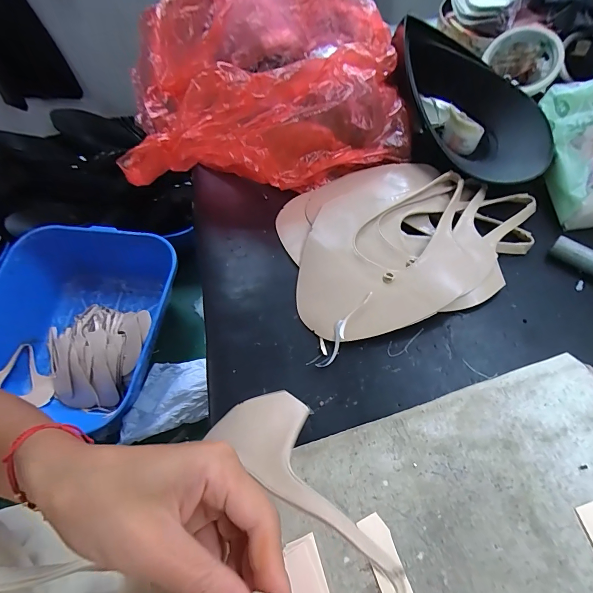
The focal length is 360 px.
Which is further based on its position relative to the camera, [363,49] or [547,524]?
[363,49]

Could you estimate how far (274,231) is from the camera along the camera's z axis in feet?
1.347

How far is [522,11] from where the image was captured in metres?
0.521

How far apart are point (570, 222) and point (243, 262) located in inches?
13.59

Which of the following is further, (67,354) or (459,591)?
(67,354)

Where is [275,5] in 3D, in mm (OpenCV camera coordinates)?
(-21, -353, 485)

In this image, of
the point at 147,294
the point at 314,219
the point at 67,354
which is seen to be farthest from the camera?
the point at 147,294

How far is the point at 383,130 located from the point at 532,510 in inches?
15.62

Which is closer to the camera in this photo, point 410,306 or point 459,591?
point 459,591

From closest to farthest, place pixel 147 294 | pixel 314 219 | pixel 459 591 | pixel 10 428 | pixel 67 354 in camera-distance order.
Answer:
pixel 459 591
pixel 10 428
pixel 314 219
pixel 67 354
pixel 147 294

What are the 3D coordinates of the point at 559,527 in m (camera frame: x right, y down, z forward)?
(0.167, 0.147, 0.195)

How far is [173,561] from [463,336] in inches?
10.93

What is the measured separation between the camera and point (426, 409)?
0.826 feet

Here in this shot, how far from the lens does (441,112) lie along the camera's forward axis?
0.483 metres

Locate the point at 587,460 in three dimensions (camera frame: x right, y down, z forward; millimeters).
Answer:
(199, 113, 213)

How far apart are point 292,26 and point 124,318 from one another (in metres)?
0.920

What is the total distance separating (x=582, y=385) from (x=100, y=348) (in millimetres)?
1127

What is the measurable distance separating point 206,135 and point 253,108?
5.9 cm

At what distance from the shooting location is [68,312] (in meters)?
1.269

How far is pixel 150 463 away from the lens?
0.525 ft

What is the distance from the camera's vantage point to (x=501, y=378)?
258 mm

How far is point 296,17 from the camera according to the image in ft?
1.639

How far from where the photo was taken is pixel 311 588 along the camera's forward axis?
0.200 metres
